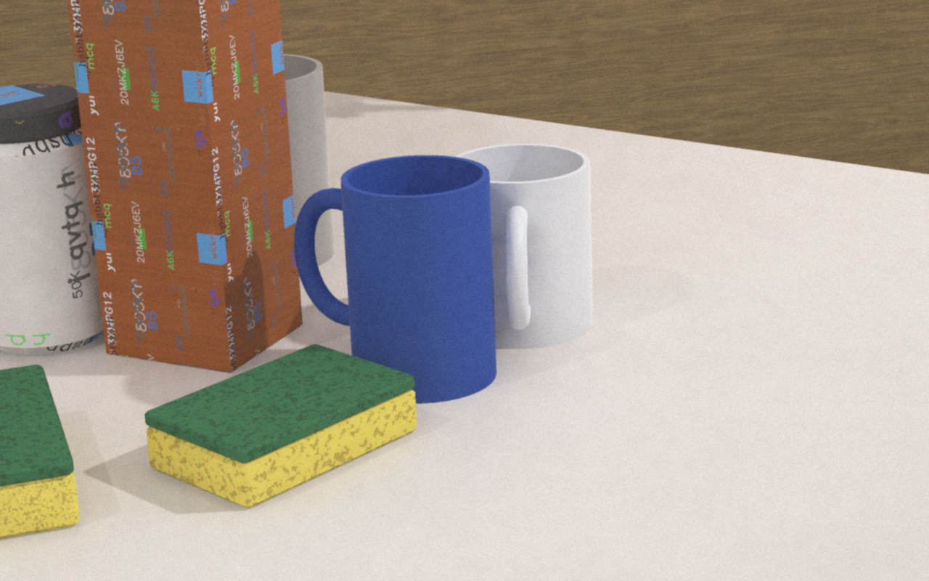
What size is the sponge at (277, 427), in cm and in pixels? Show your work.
Real span ~ 11.3 cm
Endpoints: (164, 473), (409, 374)
Span in pixels = sqrt((409 - 164)**2 + (473 - 374)**2) = 264 px
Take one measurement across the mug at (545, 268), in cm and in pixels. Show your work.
Real span ~ 10.6 cm
Endpoints: (519, 144), (561, 343)
Span in pixels = sqrt((561 - 519)**2 + (343 - 144)**2) = 203 px
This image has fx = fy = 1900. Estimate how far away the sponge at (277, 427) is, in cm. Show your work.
Distance = focal length * real span / span in pixels = 1900 * 11.3 / 264 = 81.3 cm
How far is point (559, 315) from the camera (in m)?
0.918
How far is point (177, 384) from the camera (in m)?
0.893
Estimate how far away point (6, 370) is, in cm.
84.0
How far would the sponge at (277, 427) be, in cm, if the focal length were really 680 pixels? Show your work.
Distance = focal length * real span / span in pixels = 680 * 11.3 / 264 = 29.1 cm
